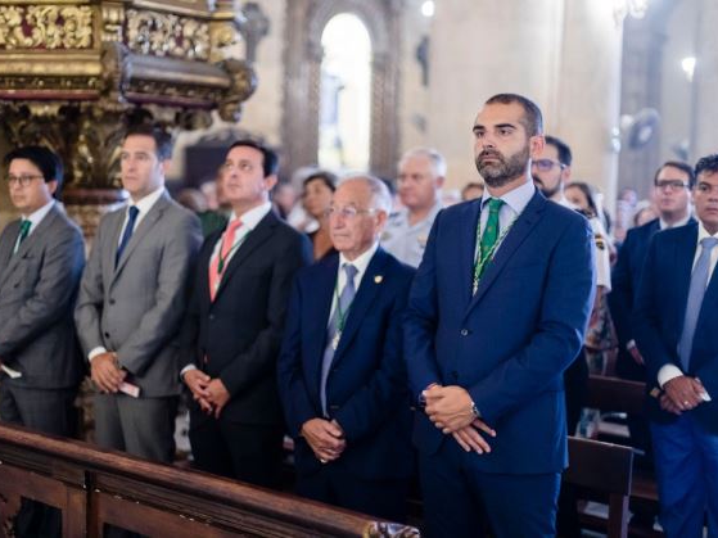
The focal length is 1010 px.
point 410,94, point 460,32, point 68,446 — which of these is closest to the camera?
point 68,446

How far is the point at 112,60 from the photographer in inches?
148

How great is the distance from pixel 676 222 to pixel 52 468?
333 cm

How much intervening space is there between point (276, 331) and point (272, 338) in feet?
0.10

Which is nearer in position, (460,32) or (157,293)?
(157,293)

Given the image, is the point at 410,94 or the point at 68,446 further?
the point at 410,94

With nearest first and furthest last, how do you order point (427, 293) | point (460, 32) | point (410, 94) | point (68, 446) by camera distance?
1. point (68, 446)
2. point (427, 293)
3. point (460, 32)
4. point (410, 94)

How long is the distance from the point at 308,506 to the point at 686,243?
202cm

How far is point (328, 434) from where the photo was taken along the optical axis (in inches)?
125

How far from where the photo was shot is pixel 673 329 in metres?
3.49

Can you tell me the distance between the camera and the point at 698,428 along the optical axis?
3.37 m

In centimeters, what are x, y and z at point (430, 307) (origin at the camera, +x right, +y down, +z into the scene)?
(21, 11, 295)

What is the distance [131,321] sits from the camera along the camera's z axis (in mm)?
3674

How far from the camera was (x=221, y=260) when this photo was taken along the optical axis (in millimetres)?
3630

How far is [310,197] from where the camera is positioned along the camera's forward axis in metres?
5.74

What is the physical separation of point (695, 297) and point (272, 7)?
1207 centimetres

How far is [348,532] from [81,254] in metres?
2.40

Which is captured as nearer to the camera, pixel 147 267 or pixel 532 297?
pixel 532 297

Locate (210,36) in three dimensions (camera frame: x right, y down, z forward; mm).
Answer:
(-624, -974, 4221)

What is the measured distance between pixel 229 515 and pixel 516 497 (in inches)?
34.7

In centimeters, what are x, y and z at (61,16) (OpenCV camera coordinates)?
(-116, -99, 392)

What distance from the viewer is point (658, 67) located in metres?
17.5

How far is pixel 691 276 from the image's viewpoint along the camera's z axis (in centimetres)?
348
